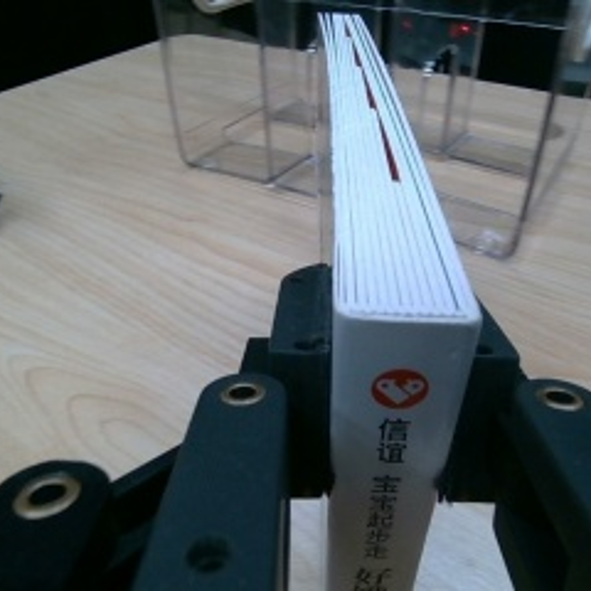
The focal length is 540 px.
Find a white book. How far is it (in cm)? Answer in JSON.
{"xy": [405, 331], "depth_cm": 6.5}
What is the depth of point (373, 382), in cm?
6.9
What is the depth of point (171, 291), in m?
0.276
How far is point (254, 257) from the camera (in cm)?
29.8
